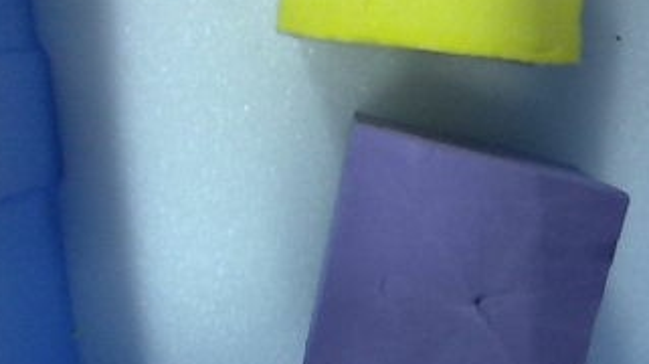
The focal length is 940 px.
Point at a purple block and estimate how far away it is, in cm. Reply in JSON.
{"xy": [472, 255], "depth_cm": 19.1}
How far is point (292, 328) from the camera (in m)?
0.25
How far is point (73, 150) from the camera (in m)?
0.24
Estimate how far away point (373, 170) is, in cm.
18.7
